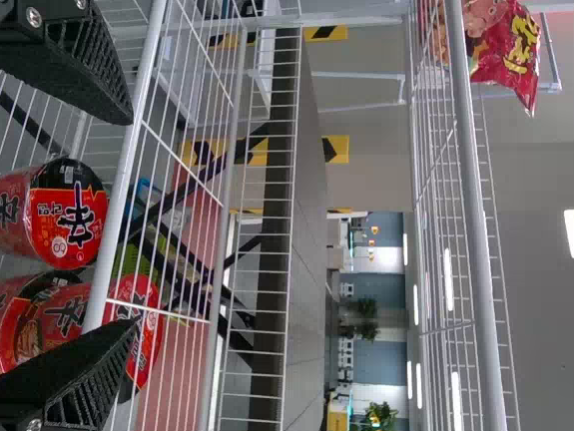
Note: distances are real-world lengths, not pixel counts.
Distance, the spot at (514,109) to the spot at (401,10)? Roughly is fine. 1.2 m
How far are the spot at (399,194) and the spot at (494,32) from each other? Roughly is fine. 1.6 m
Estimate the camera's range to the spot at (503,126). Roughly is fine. 1.6 m
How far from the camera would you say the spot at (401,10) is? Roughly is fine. 0.6 m
